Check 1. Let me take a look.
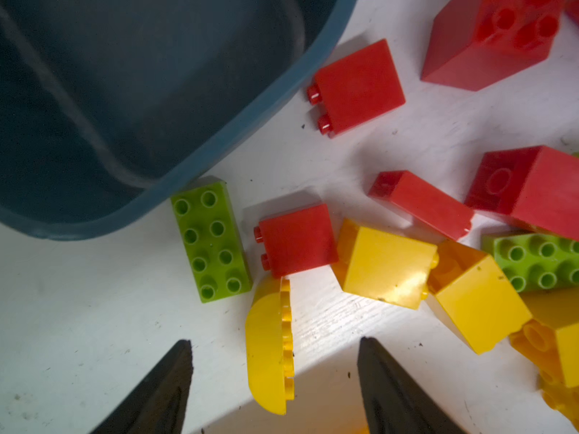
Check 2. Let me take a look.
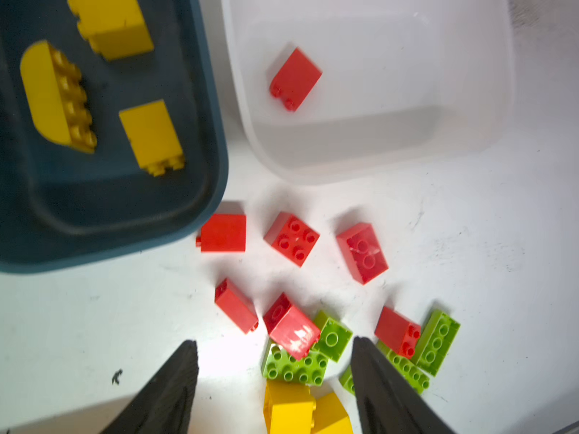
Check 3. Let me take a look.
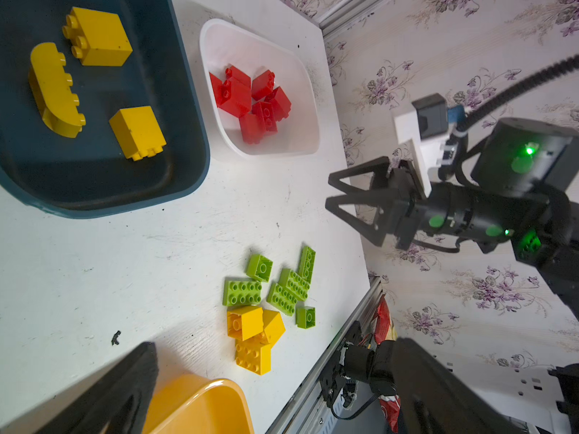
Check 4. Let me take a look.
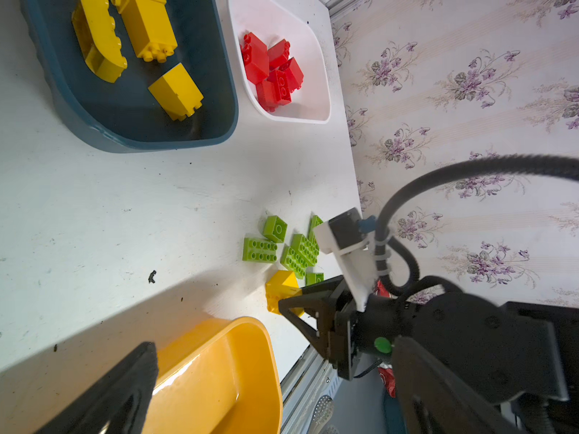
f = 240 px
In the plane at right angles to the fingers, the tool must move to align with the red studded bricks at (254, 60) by three centimetres to the left and twelve centimetres up.
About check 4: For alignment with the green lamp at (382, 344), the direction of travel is right.
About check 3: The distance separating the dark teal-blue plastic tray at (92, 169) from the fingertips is twenty-four centimetres.
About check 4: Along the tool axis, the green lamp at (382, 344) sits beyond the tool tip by ten centimetres.
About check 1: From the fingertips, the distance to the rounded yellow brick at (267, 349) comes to three centimetres.
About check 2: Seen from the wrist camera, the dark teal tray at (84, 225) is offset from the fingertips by sixteen centimetres to the left.
